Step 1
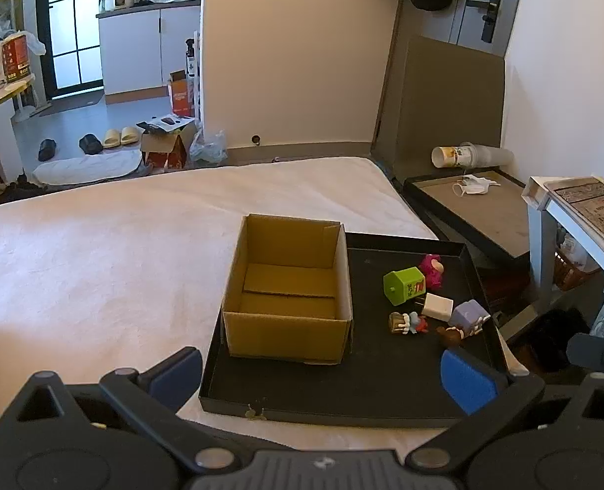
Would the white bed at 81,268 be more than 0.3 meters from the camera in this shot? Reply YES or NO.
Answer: YES
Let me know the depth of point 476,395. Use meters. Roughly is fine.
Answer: About 0.10 meters from the camera.
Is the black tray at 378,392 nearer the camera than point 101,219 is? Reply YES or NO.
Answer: YES
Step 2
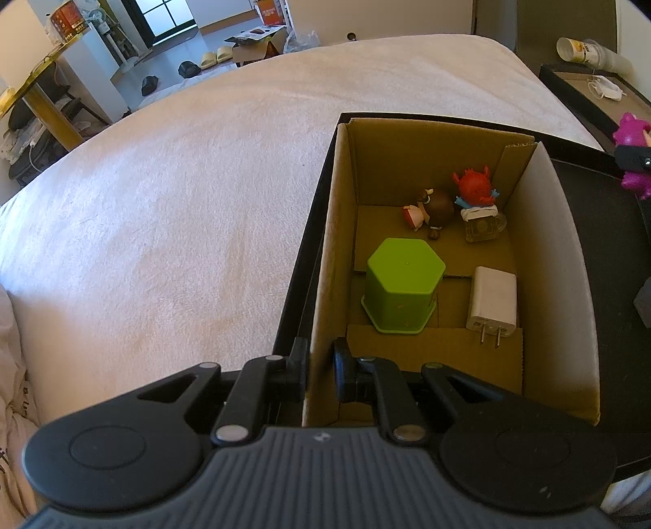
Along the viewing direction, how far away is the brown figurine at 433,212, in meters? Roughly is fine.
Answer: The brown figurine at 433,212 sits about 0.20 meters away.
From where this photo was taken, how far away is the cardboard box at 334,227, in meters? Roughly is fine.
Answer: 0.15 meters.
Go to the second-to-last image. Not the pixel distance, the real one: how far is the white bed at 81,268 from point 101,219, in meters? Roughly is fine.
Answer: 0.13 meters
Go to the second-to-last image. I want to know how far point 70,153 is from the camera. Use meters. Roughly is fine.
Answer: Close to 1.66 meters.
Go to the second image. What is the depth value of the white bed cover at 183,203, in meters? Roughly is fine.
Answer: I'd say 0.30 meters.
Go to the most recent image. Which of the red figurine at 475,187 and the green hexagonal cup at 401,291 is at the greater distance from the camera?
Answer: The more distant is the red figurine.
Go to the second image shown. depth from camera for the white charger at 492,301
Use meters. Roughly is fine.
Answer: 0.17 meters from the camera.
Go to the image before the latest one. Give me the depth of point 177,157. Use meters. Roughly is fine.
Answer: About 1.49 meters from the camera.
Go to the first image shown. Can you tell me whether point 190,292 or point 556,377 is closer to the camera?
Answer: Point 190,292.
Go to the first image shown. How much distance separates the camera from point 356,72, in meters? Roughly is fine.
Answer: 1.54 meters from the camera.
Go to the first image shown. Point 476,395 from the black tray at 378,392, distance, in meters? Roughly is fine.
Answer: Roughly 0.33 meters.
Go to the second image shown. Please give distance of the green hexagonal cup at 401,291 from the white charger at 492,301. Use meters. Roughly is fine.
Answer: I'd say 0.07 meters.
